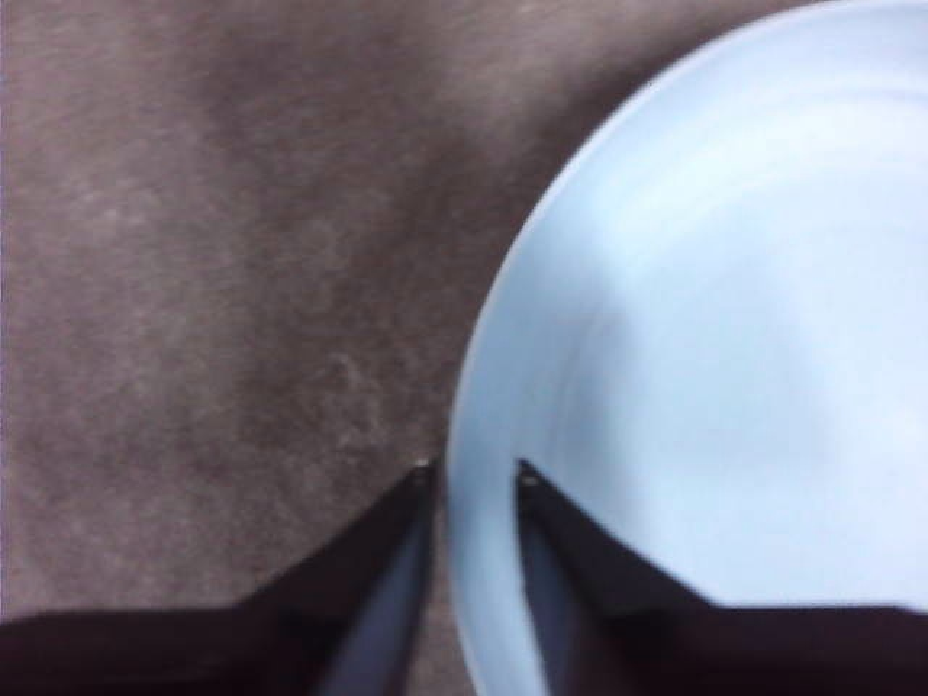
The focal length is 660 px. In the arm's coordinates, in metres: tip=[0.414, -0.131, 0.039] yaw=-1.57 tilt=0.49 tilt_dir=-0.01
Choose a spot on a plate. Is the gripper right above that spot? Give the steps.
Plate: at (698, 361)
Going straight down, the gripper lands at: (474, 479)
Offset right in the image ≈ 0.054 m
Offset up in the image ≈ 0.027 m
Image right, in the arm's axes = (cos(yaw), sin(yaw)) = (cos(-1.57), sin(-1.57)) = (0.001, -1.000)
Image up, in the arm's axes = (-sin(yaw), cos(yaw)) = (1.000, 0.001)
Move = offset right · image right + offset up · image up = 0.054 · (0.001, -1.000) + 0.027 · (1.000, 0.001) = (0.027, -0.054) m
Target = tip + move = (0.414, -0.131) + (0.027, -0.054) = (0.441, -0.185) m
Distance to move = √(0.027² + (-0.054)²) = 0.060 m
Lined up (within 0.02 m)? 0.060 ≥ 0.02, so no
